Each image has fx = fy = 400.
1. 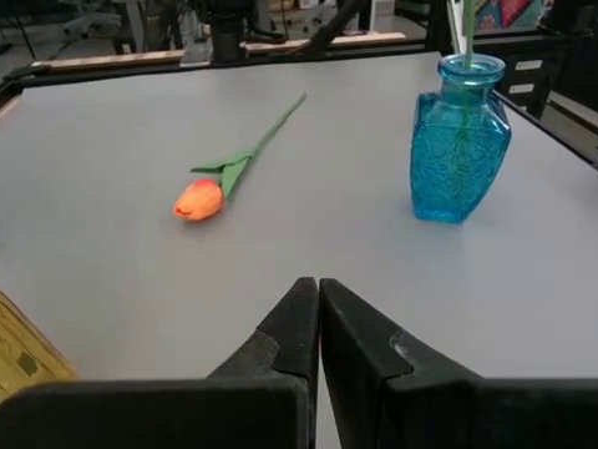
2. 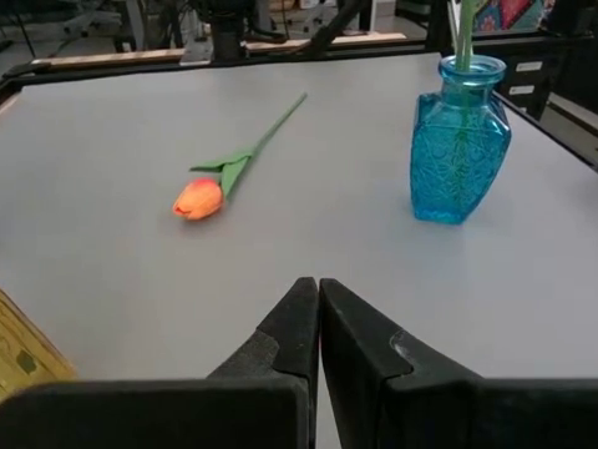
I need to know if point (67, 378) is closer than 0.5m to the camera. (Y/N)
Y.
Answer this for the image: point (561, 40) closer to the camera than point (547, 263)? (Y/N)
N.
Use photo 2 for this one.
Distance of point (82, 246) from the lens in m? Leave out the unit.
0.339
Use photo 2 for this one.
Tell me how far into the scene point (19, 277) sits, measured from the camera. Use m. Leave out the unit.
0.311
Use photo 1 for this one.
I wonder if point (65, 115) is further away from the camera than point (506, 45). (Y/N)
N.
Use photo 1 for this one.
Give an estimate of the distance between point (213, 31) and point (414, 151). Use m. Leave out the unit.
0.490
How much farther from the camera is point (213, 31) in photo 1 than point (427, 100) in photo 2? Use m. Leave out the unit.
0.338
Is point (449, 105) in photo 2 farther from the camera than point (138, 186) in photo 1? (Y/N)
N.
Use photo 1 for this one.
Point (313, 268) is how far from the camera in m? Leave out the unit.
0.317
